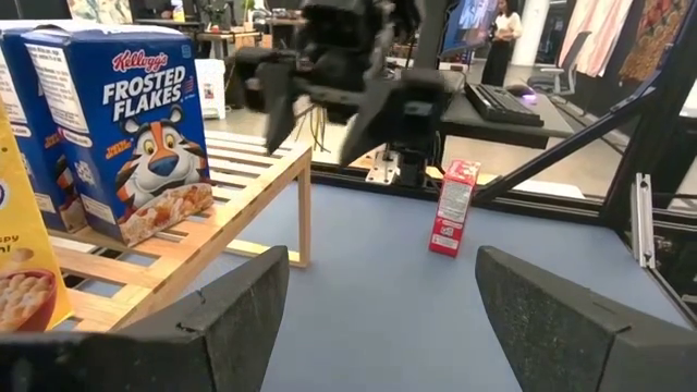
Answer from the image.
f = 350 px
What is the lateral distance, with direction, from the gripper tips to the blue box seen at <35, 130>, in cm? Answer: left: 18.8 cm
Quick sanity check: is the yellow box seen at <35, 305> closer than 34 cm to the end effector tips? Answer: yes
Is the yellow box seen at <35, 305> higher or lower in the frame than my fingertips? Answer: lower
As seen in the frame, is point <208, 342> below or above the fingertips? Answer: below
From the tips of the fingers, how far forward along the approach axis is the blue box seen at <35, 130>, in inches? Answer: approx. 3.9 in
